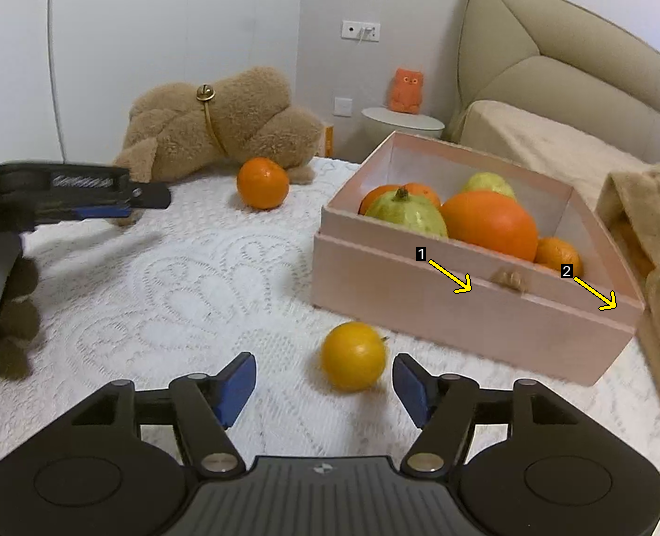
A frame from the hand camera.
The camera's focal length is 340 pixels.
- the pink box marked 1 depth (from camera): 16.9 centimetres
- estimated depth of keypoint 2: 14.0 centimetres
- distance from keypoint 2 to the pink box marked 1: 8.7 centimetres
